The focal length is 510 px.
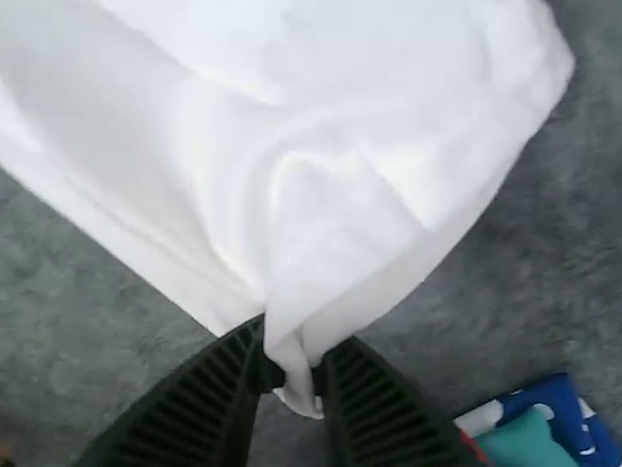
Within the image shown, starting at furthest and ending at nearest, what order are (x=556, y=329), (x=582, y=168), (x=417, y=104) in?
(x=556, y=329)
(x=582, y=168)
(x=417, y=104)

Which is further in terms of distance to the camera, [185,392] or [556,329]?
[556,329]

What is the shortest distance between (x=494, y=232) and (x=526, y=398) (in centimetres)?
7.7

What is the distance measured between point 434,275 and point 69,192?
0.143 meters

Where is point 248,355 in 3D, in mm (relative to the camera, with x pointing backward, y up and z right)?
(-112, -27, -14)

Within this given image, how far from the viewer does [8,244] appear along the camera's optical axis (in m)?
0.207

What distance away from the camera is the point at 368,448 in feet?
0.284

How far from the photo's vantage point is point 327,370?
10.7 cm

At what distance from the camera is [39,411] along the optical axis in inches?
9.35

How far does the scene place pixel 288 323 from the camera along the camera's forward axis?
5.03 inches

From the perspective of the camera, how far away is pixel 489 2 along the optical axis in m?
0.160

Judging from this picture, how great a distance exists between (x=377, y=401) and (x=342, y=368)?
0.013m

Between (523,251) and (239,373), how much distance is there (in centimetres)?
14.2

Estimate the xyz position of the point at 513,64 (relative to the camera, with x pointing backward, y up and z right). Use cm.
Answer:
(-16.4, 5.5, 6.6)

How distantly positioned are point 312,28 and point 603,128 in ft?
0.369

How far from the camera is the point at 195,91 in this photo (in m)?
0.173

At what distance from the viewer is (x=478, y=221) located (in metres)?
0.200

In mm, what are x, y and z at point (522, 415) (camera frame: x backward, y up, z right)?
(-212, -78, 90)

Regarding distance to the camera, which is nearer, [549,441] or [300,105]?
[300,105]

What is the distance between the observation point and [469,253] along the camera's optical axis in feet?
0.671

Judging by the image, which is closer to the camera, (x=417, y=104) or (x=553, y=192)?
(x=417, y=104)

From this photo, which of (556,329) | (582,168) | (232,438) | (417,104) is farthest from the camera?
(556,329)

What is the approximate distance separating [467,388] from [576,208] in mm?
93
